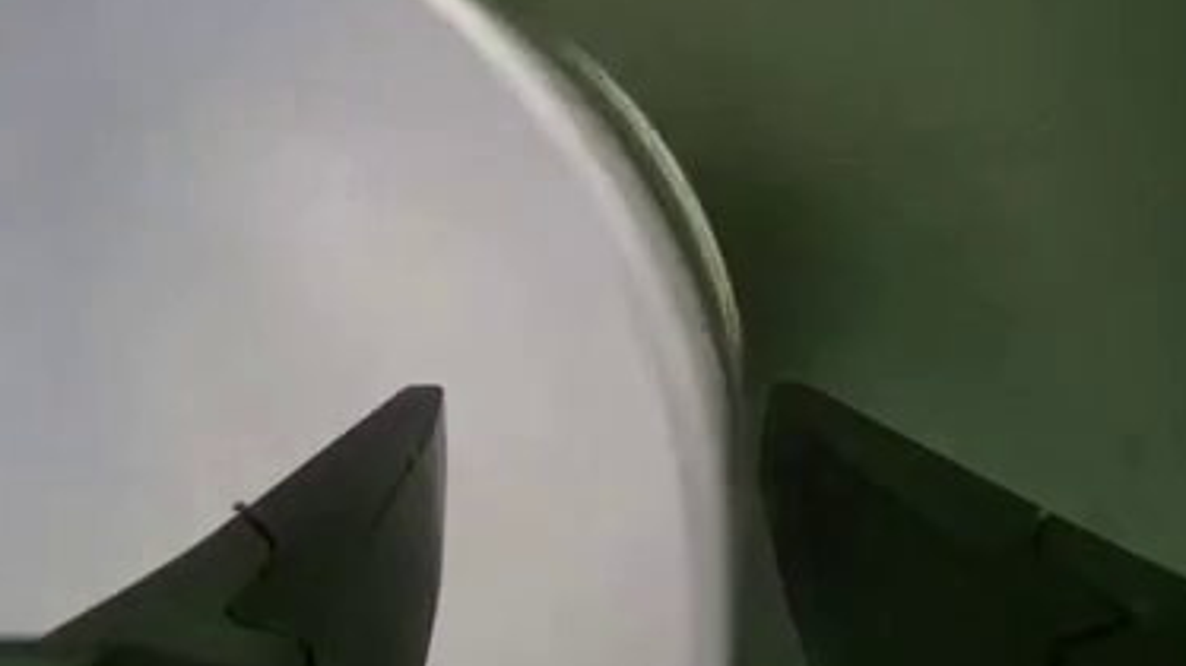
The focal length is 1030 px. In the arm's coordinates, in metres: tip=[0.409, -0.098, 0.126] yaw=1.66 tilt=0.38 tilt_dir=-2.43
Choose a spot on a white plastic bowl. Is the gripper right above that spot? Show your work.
White plastic bowl: at (163, 191)
Where the gripper would land: (676, 303)
Gap right in the image ≈ -0.093 m
Gap up in the image ≈ 0.024 m
Image right, in the arm's axes = (cos(yaw), sin(yaw)) = (cos(1.66), sin(1.66)) = (-0.089, 0.996)
Image up, in the arm's axes = (-sin(yaw), cos(yaw)) = (-0.996, -0.089)
Move = gap right * image right + gap up * image up = -0.093 * (-0.089, 0.996) + 0.024 * (-0.996, -0.089) = (-0.016, -0.095) m
Target = tip + move = (0.409, -0.098) + (-0.016, -0.095) = (0.393, -0.193) m
Distance to move = sqrt((-0.016)^2 + (-0.095)^2) = 0.096 m
Lined up (within 0.02 m)? 0.096 >= 0.02, so no
